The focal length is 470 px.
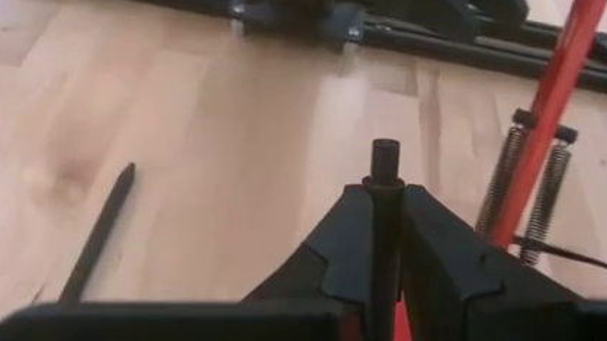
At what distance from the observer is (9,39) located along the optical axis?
1.292 feet

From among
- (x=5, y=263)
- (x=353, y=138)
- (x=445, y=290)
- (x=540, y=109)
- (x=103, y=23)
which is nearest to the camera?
(x=445, y=290)

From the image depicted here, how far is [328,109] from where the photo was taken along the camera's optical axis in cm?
39.7

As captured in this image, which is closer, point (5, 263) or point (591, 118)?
point (5, 263)

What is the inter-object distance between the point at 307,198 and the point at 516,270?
0.279 m

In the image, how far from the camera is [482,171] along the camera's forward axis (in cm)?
38.0

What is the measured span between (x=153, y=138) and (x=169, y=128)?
0.014 metres

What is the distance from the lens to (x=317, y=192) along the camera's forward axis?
13.73 inches

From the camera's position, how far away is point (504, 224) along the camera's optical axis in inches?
8.97

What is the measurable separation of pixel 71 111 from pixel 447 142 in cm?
29.8

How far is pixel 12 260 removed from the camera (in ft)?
0.961

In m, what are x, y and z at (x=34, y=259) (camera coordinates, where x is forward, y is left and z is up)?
(0.295, 0.161, -0.053)

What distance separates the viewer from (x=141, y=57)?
402 mm

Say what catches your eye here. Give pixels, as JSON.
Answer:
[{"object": "pen", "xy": [385, 158]}]

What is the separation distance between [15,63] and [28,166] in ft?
0.343

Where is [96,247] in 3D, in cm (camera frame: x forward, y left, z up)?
(30.0, 12.6, -4.7)

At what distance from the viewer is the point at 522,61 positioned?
0.450 m

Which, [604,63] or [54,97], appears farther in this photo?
[604,63]
